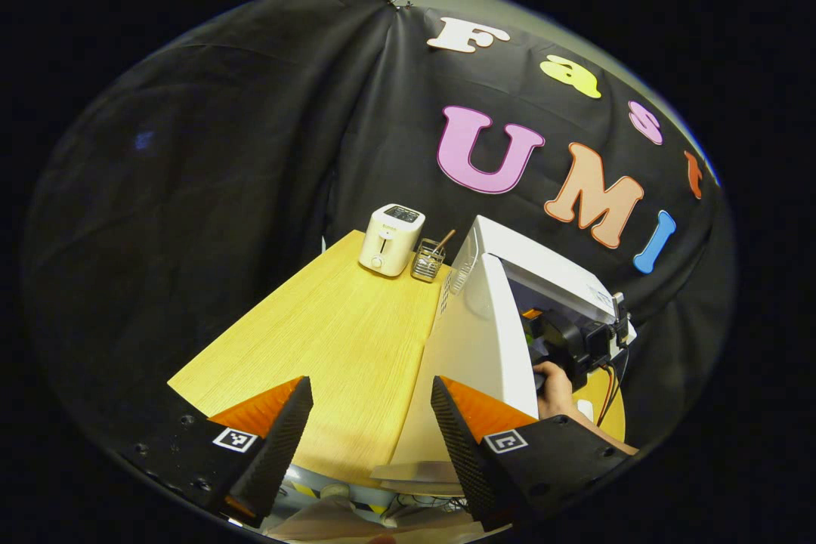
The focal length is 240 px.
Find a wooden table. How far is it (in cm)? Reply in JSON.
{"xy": [337, 332], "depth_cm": 41.8}
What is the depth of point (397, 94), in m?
0.57
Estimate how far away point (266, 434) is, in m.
0.07
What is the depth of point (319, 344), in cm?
38.5
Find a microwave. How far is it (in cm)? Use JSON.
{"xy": [541, 272], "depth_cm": 32.3}
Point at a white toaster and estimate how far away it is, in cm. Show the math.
Location: (390, 238)
Edges: (367, 230), (413, 248)
Size in pixels = √((413 − 367)² + (248 − 230)²) = 49 px
Actual size ≈ 12.3 cm
Distance = focal length × actual size ÷ size in pixels = 240 × 12.3 ÷ 49 = 60.2 cm
